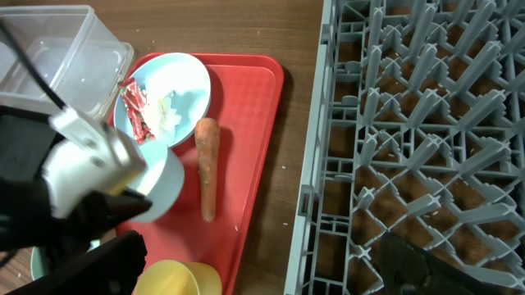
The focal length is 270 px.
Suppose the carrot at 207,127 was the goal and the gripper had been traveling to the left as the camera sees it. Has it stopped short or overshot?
stopped short
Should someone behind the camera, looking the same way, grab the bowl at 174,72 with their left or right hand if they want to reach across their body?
right
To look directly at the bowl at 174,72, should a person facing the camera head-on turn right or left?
right
